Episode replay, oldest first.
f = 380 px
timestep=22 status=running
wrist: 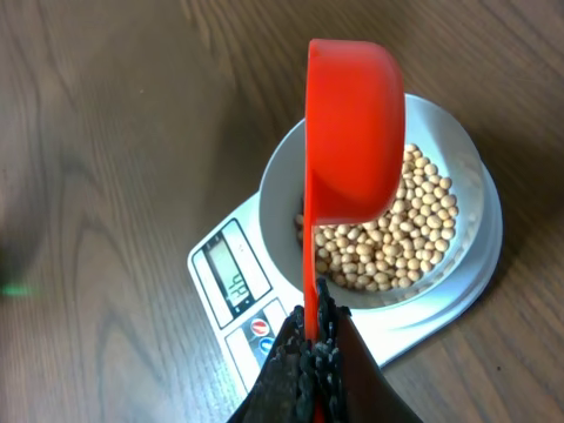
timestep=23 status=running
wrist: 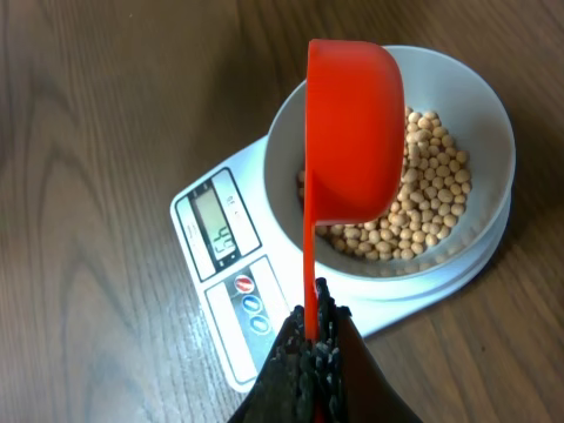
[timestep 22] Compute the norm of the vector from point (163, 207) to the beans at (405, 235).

It comes to 0.243 m.

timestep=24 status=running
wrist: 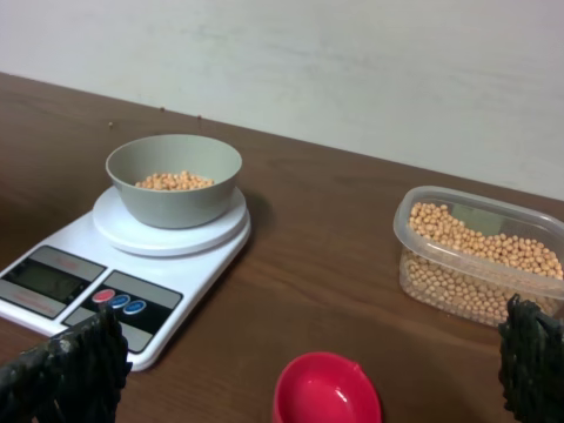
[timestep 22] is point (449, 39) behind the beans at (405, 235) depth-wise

yes

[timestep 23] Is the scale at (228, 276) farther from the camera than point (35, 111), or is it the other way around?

Point (35, 111) is more distant.

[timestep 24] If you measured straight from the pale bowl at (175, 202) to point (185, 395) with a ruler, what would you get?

Just about 0.143 m.

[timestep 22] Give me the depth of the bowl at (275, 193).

Approximately 0.228 m.

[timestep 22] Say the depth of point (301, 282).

Roughly 0.201 m.

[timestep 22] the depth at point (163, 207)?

Its depth is about 0.371 m.

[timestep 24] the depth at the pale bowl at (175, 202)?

Roughly 0.314 m.

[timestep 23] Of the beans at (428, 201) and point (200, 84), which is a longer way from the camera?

Point (200, 84) lies farther out.

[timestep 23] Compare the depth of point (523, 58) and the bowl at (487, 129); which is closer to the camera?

The bowl at (487, 129) is closer to the camera.

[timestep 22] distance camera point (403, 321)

Point (403, 321) sits about 0.211 m away.

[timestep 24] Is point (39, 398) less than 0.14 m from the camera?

yes

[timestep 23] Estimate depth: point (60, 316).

Depth: 0.331 m.

